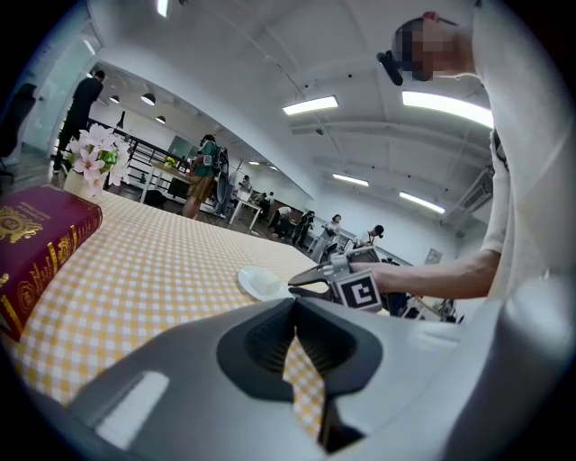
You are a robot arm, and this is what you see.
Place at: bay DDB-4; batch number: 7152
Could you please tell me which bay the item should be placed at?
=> Bay DDB-4
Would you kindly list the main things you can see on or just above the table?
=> I can see a thick maroon book, pink and white flowers, a white dish and a gripper with a black and white marker.
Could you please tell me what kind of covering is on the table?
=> The table has a yellow and white checked covering.
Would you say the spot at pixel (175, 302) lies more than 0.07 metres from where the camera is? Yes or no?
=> Yes.
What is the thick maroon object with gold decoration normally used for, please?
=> Reading
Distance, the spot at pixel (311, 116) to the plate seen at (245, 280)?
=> About 3.97 metres apart.
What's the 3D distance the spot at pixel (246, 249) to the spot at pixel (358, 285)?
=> Around 0.46 metres.
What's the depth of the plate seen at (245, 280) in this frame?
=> The camera is 0.33 metres from the plate seen at (245, 280).
